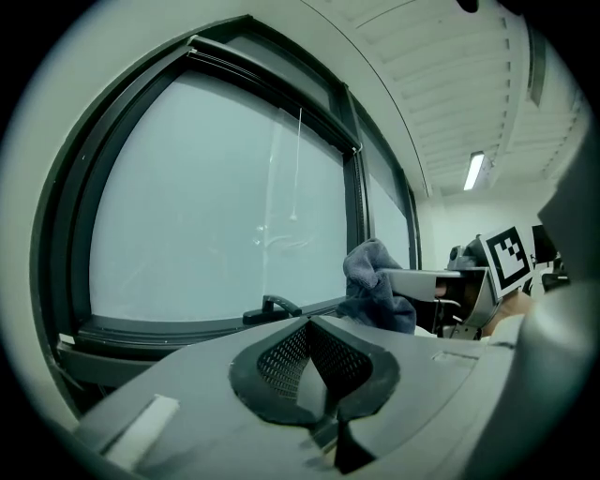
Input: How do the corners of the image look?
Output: Black, from a round fisheye view
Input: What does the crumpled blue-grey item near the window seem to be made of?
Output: Soft fabric
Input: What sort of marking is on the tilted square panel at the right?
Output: A black and white square marker pattern
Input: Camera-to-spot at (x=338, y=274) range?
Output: approximately 54.5cm
